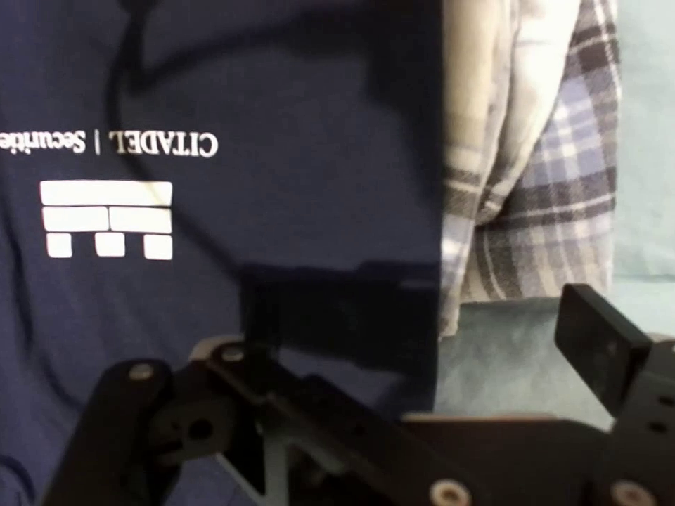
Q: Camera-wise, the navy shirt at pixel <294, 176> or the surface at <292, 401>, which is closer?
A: surface at <292, 401>
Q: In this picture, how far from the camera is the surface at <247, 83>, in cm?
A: 16.7
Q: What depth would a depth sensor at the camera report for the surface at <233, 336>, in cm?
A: 17.9
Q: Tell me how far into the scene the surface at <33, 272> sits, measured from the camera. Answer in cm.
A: 18.6
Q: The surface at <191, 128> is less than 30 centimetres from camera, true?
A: yes
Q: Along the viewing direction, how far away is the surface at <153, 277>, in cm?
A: 18.0
